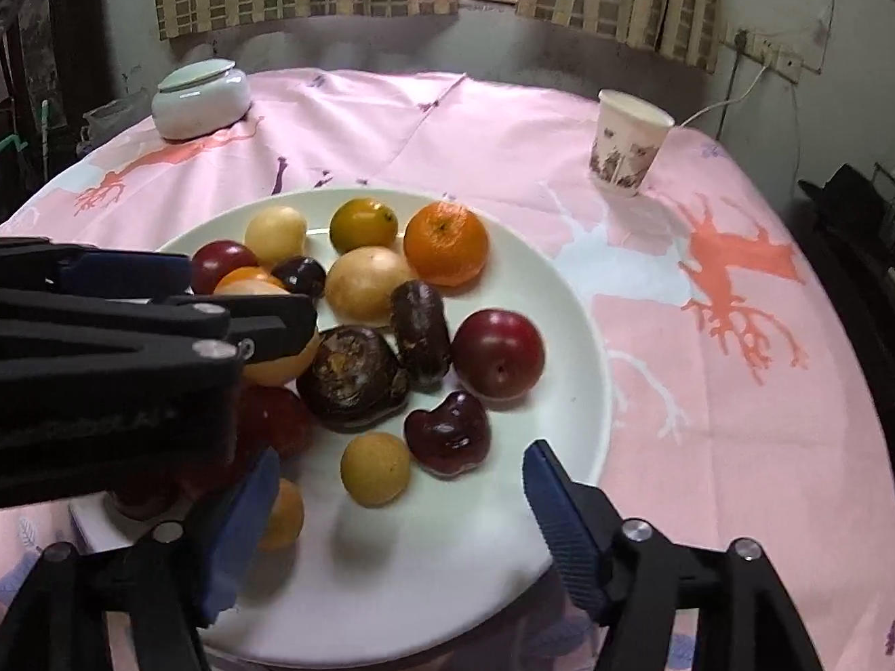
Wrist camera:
Moving the patterned paper cup over to the small tan fruit seen at (375,468) requires a horizontal shift in the frame to the left.
Pushing the patterned paper cup to the small tan fruit seen at (375,468) moves it, in depth from the camera, closer
Carrying the small tan fruit seen at (375,468) to the white plate seen at (572,332) means a horizontal move to the right in the frame.
Judged by distance to the camera, the small tan fruit seen at (375,468) versus the pale lidded jar is closer.
Sliding the small tan fruit seen at (375,468) over to the white plate seen at (572,332) would move it in the image in this vertical direction: up.
The way the white plate seen at (572,332) must go, vertically in the frame, to land at the pale lidded jar is up.
In the image, the patterned paper cup is, relative to the pale lidded jar, on the right.
